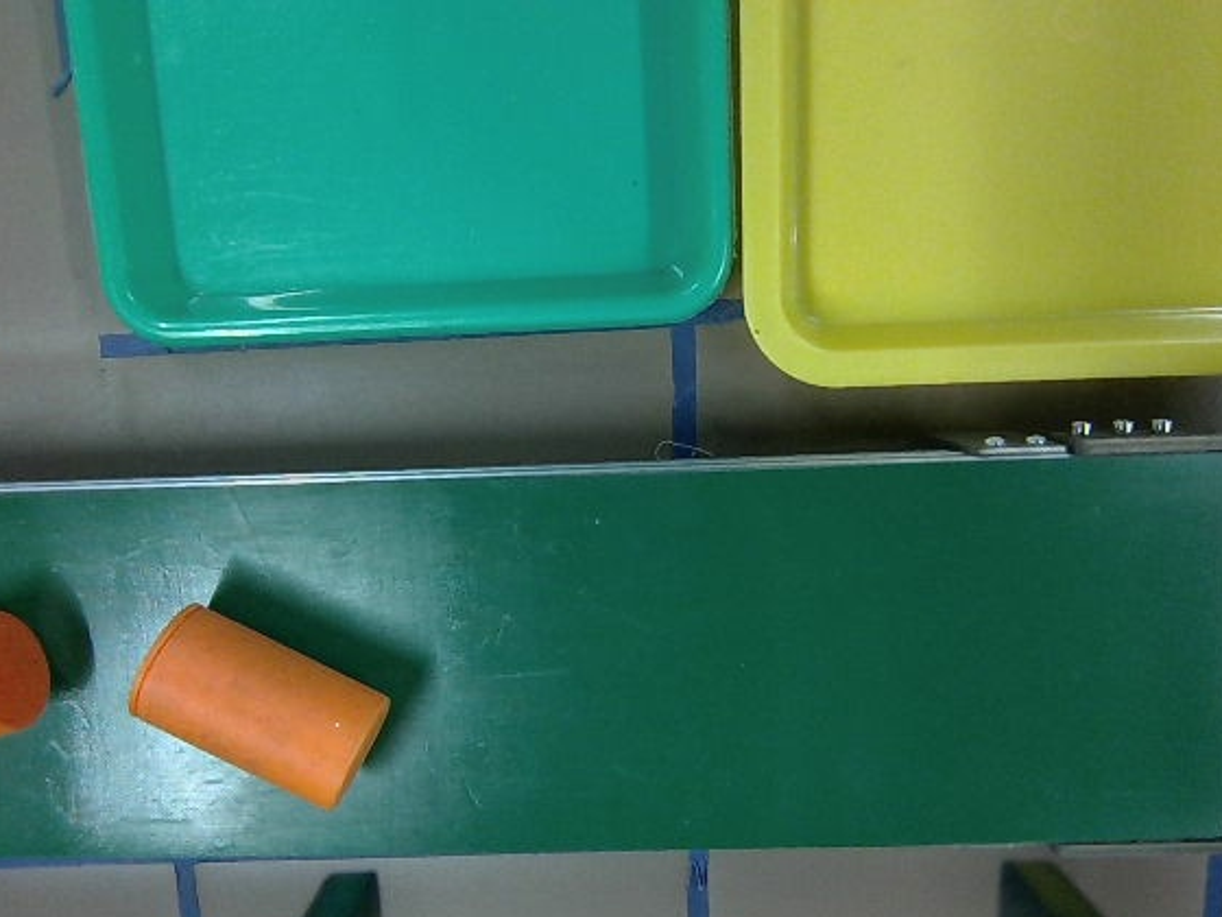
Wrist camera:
width (the orange plastic cylinder at (x=219, y=686)):
0.045 m.
the orange plastic cylinder at (x=219, y=686) length estimate:
0.084 m.
depth of the orange plastic cylinder at (x=219, y=686):
0.362 m.
